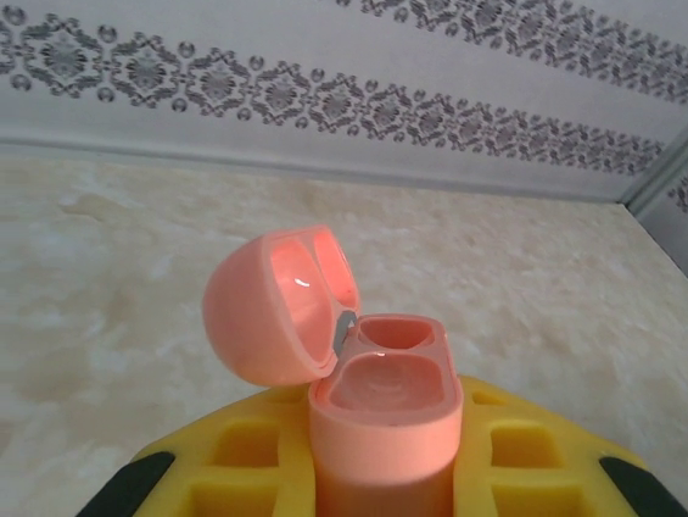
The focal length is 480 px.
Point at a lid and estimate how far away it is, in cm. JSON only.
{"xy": [277, 327], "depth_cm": 6.0}
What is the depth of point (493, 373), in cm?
41.7
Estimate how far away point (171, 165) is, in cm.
45.4
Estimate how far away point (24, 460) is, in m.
0.250
